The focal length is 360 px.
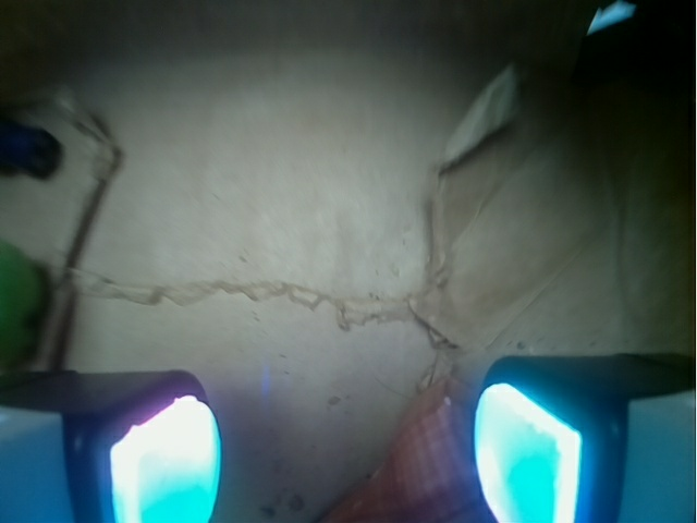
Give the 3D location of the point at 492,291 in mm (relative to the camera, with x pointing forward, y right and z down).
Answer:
(98, 44, 7)

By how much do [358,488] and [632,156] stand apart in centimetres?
12.1

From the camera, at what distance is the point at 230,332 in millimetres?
96

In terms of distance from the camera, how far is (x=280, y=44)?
4.23 inches

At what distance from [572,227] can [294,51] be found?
97mm

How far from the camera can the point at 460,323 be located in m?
0.10

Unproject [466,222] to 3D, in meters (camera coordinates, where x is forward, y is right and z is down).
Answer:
(0.101, 0.038, -0.012)

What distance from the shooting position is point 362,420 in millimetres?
91

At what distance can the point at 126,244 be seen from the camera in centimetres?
10.1

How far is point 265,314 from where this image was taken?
0.321 feet

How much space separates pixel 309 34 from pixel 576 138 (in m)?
0.09

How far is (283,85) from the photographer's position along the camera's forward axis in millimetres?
109

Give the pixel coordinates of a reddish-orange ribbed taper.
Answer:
(419,462)

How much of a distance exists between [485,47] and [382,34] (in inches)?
1.22

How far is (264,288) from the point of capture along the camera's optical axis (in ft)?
0.32
